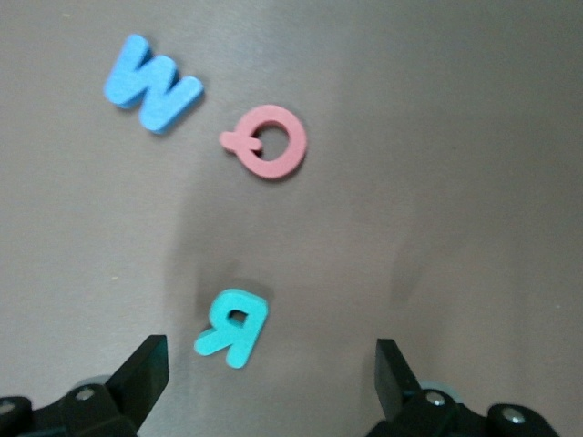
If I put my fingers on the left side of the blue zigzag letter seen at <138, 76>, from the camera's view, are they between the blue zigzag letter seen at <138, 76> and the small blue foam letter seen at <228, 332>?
no
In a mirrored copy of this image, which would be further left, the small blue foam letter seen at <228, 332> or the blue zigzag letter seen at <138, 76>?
the small blue foam letter
